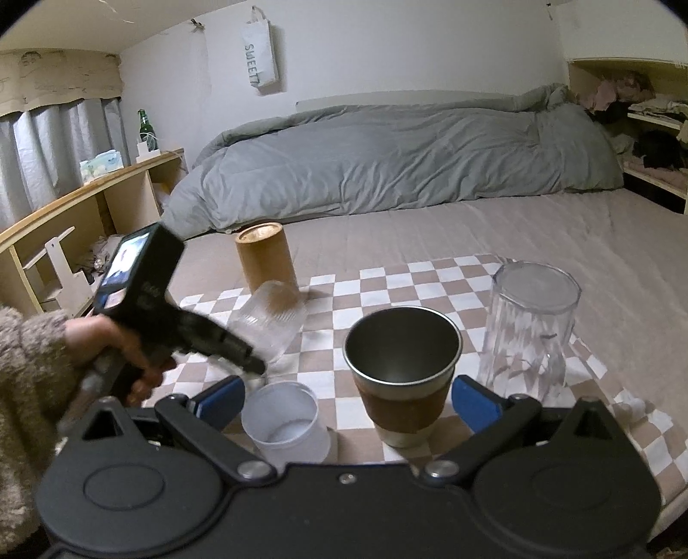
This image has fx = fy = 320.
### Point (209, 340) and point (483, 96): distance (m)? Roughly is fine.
~1.51 meters.

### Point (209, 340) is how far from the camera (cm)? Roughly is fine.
~25 centimeters.

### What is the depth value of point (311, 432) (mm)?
~229 millimeters.

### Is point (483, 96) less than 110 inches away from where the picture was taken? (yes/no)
Yes.

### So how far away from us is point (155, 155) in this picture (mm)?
~1067 millimeters.

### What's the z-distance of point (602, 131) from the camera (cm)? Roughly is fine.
~99 centimeters.

